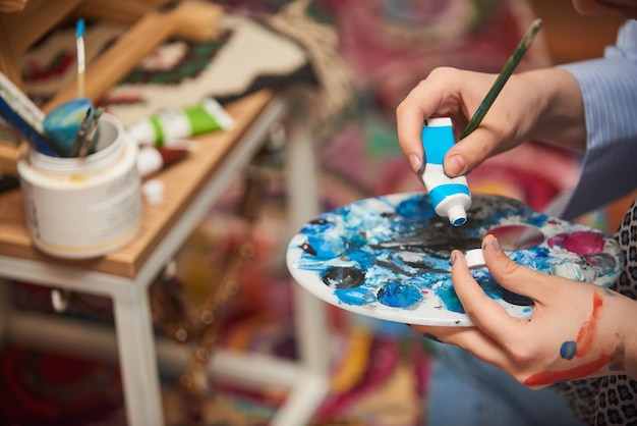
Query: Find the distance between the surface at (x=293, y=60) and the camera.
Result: 1409 millimeters
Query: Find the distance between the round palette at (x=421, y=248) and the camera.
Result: 1039 millimeters
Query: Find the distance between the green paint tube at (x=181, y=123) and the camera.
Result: 1289 millimeters
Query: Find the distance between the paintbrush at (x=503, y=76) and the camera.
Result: 942 millimeters
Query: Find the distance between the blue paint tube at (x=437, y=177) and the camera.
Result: 984 millimeters
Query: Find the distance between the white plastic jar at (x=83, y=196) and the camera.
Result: 1086 millimeters
